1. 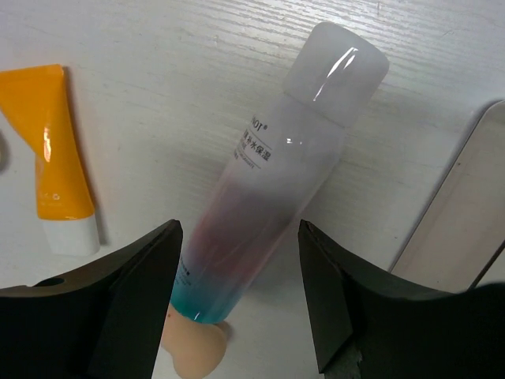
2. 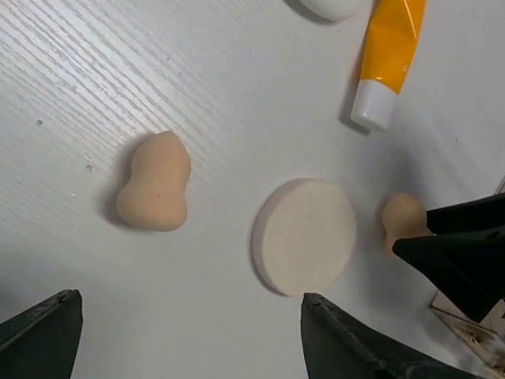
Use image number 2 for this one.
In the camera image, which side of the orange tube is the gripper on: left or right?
left

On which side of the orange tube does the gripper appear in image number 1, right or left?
right

